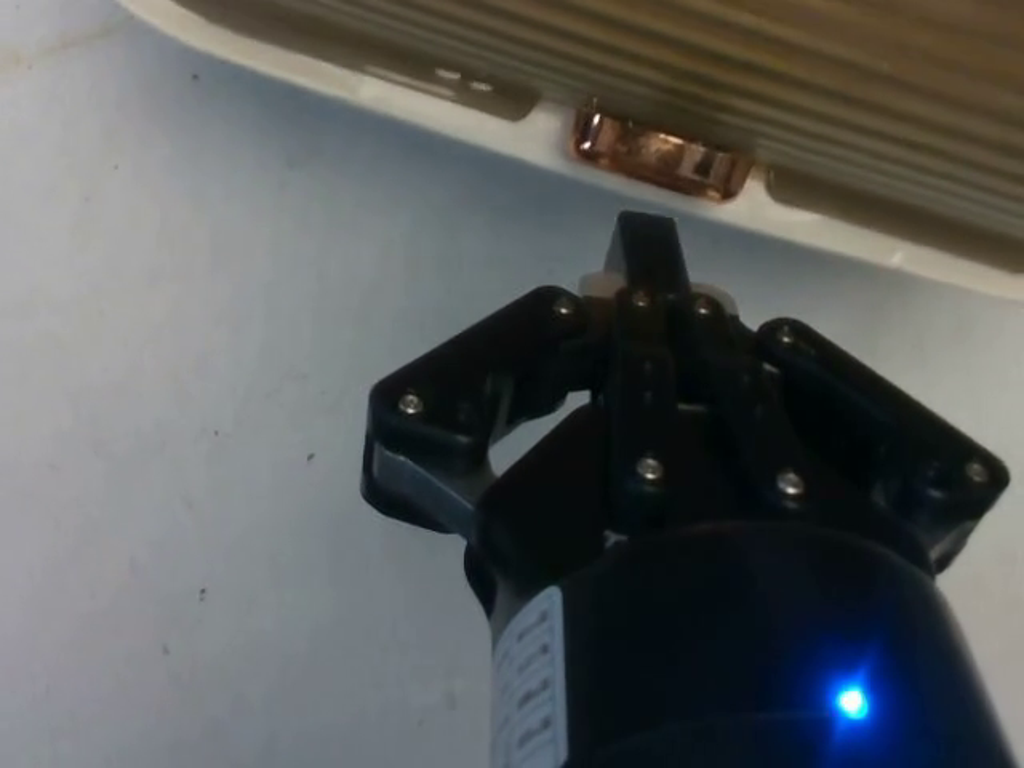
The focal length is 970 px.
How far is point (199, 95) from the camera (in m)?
0.36
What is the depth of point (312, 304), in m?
0.39
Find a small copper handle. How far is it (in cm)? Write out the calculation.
Pixel: (660, 156)
Opposite edges: (651, 185), (667, 133)
Size in pixels = √((667 − 651)² + (185 − 133)²) = 54 px
Real size ≈ 1.3 cm
Distance = focal length × real size ÷ size in pixels = 970 × 1.3 ÷ 54 = 23.4 cm
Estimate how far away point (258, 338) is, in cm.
39.4
